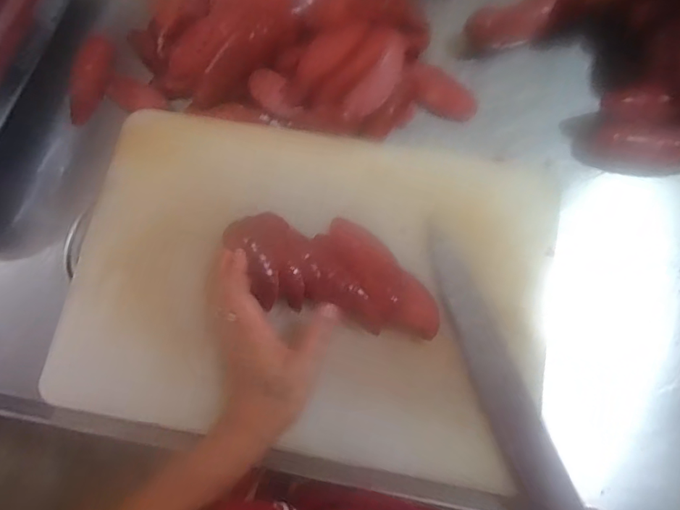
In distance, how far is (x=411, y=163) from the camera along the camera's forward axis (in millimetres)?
496

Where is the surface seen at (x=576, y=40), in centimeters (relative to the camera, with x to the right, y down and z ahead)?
(25.4, -23.1, 52.9)

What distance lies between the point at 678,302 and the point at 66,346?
0.582 m

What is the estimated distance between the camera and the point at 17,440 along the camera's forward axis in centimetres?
128.7

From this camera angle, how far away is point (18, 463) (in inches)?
50.57

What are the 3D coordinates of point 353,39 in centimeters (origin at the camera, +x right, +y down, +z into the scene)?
(1.4, -21.6, 50.0)

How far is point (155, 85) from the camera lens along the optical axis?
0.549 meters

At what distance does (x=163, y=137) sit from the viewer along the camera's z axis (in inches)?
20.33

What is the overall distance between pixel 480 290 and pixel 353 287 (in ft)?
0.384

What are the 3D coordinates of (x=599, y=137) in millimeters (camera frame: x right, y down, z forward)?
(254, -116, 484)

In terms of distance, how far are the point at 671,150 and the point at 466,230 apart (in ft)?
0.706

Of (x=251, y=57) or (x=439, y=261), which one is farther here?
(x=251, y=57)

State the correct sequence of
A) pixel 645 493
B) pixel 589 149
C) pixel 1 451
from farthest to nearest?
pixel 1 451 → pixel 589 149 → pixel 645 493

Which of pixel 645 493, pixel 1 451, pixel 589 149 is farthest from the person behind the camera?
pixel 1 451

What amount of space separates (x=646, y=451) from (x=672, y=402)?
0.170 feet

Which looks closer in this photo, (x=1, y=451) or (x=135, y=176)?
(x=135, y=176)

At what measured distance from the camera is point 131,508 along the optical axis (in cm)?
37.2

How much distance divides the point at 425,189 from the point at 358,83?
127mm

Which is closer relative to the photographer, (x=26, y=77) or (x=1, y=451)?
(x=26, y=77)

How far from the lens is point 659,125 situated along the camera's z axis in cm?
46.5

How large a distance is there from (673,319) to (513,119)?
25.5cm

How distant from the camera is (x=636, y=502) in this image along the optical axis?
0.435 meters

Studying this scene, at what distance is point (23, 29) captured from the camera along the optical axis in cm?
52.2
